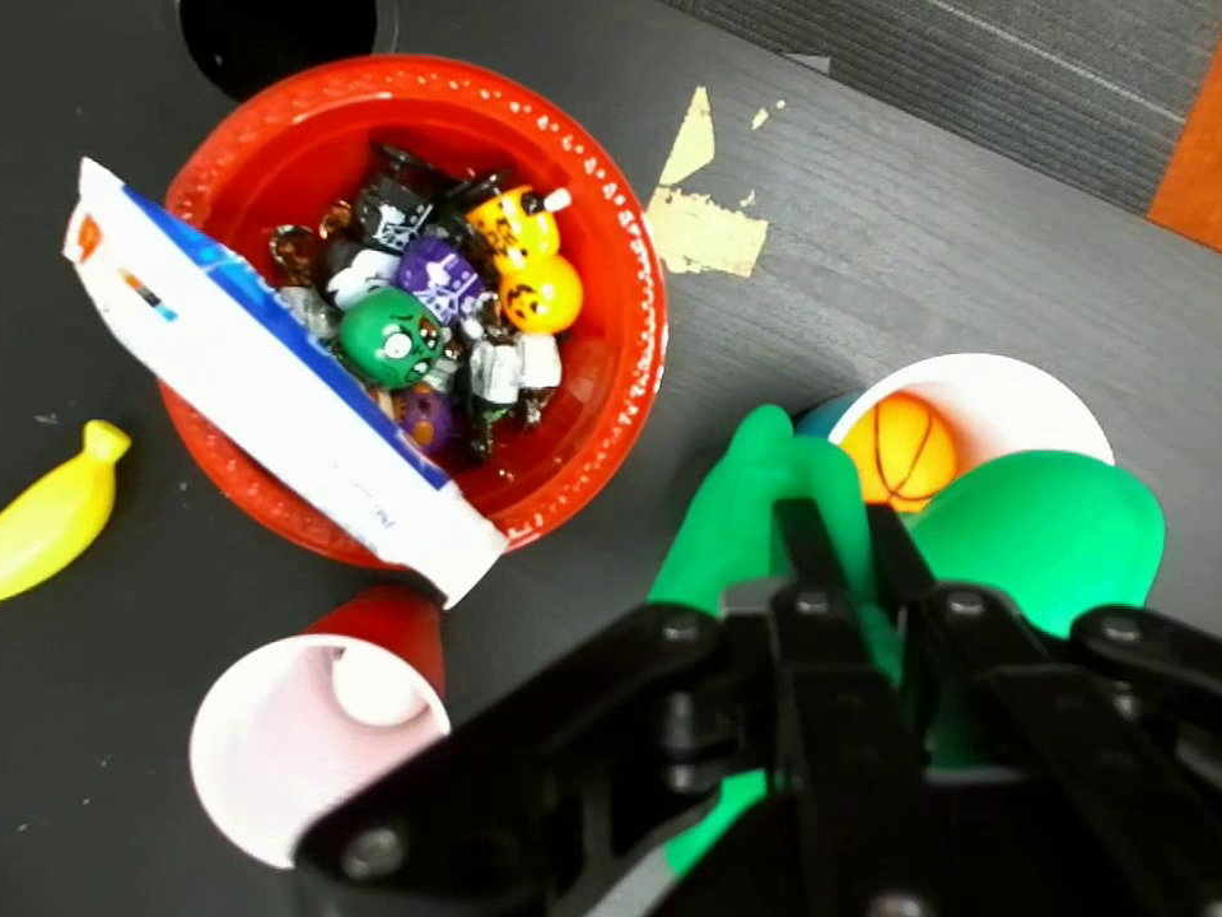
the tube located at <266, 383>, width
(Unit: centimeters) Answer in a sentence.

To fit around the tube located at <266, 383>, the fingers should spread 4.3 centimeters.

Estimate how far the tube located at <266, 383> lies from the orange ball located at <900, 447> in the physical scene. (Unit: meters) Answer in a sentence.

The tube located at <266, 383> lies at a distance from the orange ball located at <900, 447> of about 0.220 meters.

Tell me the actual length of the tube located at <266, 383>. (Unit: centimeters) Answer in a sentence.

The object referred to as the tube located at <266, 383> is roughly 17.6 centimeters long.

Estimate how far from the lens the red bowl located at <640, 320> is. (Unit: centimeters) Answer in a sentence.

Along the camera's viewing axis, the red bowl located at <640, 320> is 33.3 centimeters out.

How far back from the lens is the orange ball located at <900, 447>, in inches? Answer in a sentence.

Measured from the camera, the orange ball located at <900, 447> is 13.6 inches away.

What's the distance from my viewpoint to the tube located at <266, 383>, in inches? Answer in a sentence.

Along the camera's viewing axis, the tube located at <266, 383> is 11.7 inches out.

